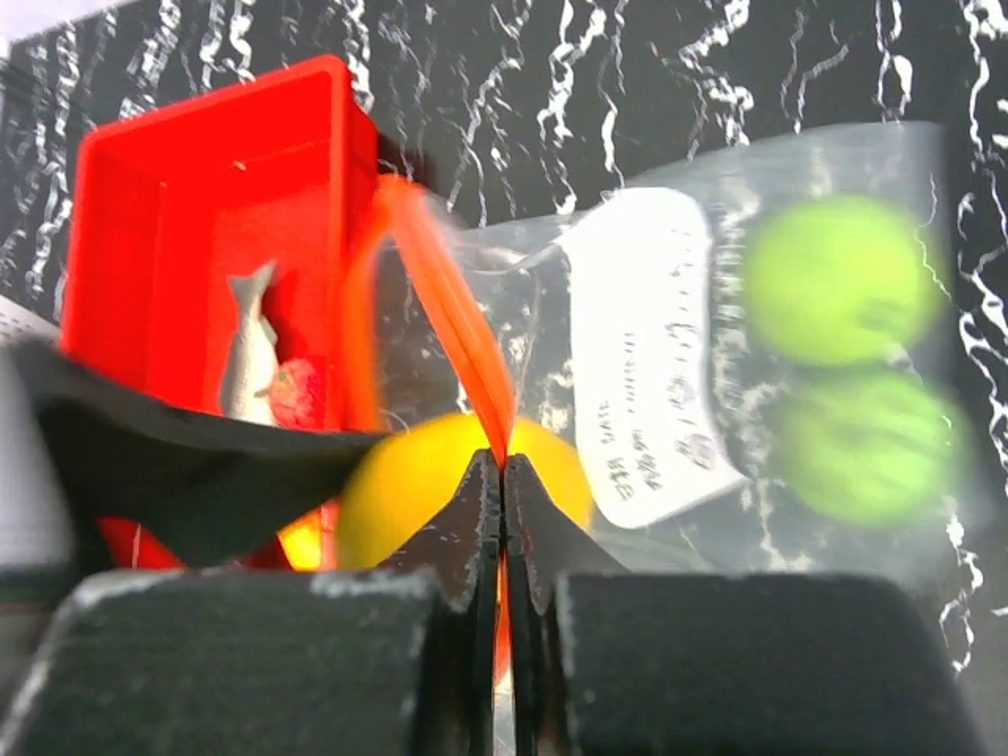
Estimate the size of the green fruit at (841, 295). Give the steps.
True span ≈ 11.0 cm
Opposite edges: (821, 200), (855, 361)
Span in the image = √((855 − 821)² + (361 − 200)²) = 165 px
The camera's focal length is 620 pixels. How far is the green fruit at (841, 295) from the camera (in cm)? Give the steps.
Depth = focal length × true span / span in the image = 620 × 11.0 / 165 = 41.3 cm
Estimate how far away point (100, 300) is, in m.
0.555
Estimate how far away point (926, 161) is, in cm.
39.4
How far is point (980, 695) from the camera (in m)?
0.344
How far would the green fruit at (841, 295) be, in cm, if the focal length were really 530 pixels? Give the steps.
Depth = focal length × true span / span in the image = 530 × 11.0 / 165 = 35.3 cm
